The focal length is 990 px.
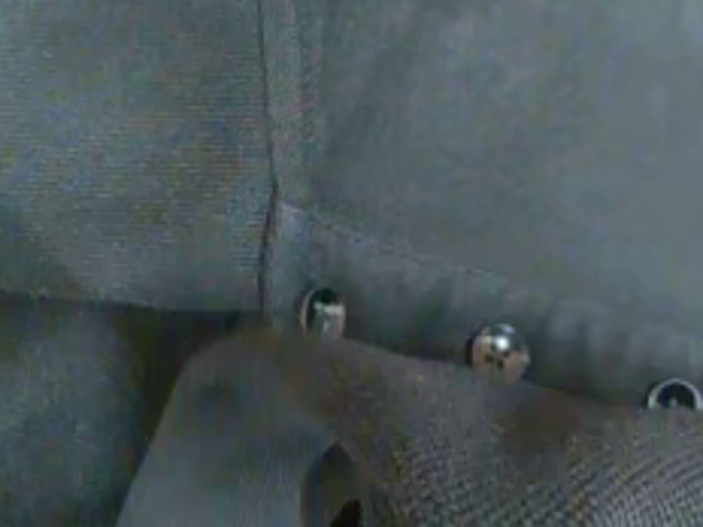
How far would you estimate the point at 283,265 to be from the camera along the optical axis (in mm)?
181

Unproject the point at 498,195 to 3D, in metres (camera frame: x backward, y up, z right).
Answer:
(-0.190, 0.013, 0.029)

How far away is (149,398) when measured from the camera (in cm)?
17.4

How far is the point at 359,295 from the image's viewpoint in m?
0.188

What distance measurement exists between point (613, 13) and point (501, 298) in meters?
0.060

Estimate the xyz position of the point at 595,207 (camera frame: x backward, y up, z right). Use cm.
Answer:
(-19.3, 1.1, 4.9)

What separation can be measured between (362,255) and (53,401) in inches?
2.37

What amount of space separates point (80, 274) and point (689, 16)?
12.6 centimetres

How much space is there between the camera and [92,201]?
0.175 meters

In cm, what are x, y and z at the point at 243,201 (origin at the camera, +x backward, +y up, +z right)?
(-17.8, 1.1, -1.9)

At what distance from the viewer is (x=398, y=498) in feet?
0.304

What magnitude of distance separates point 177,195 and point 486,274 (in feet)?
0.199

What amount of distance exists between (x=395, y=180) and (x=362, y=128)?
12 millimetres

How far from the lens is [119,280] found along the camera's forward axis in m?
0.176

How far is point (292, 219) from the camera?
7.12 inches

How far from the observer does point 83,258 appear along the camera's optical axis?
176mm

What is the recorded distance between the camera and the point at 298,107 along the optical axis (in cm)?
17.9

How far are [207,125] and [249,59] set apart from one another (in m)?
0.014
